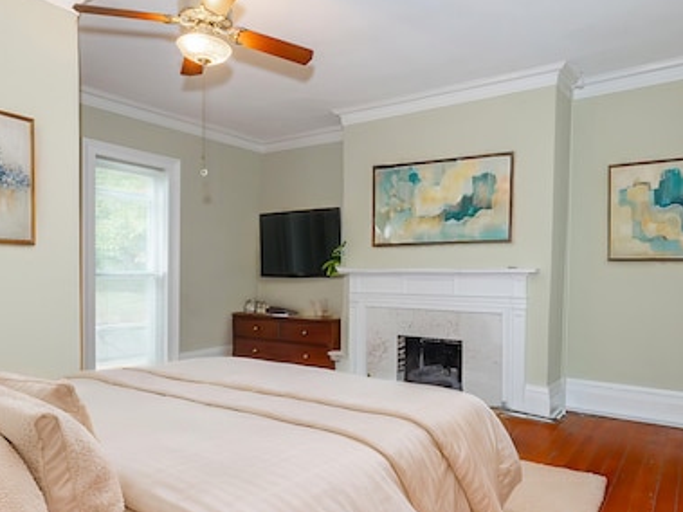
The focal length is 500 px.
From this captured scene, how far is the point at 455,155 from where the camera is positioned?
426 cm

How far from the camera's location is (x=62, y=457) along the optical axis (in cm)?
86

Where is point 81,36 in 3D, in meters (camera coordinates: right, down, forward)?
(-1.75, -1.47, 3.61)

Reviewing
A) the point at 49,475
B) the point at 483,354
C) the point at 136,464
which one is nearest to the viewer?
the point at 49,475

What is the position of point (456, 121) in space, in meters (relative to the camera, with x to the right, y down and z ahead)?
(0.98, -1.12, 4.29)

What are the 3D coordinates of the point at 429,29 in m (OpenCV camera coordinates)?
(0.58, -1.46, 3.34)

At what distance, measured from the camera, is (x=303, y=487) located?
3.57ft

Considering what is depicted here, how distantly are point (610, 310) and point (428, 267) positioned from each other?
58.8 inches

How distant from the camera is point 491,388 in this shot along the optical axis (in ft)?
13.0

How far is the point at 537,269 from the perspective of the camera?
3.76 meters

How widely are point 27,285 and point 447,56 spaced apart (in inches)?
121

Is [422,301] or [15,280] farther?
[422,301]

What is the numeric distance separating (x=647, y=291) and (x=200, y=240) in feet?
13.9

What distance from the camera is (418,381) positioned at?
4436mm

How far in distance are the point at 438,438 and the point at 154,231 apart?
14.4ft

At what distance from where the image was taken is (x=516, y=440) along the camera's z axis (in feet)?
10.7

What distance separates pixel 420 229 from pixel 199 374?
8.84ft

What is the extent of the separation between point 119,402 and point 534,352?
302 centimetres

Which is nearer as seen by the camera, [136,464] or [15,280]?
[136,464]

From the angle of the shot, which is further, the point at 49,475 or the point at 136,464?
the point at 136,464

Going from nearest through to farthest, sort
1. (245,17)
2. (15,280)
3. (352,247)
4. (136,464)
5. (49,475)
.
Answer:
(49,475) → (136,464) → (15,280) → (245,17) → (352,247)

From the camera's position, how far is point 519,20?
319 cm

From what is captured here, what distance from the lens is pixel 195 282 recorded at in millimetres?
5408
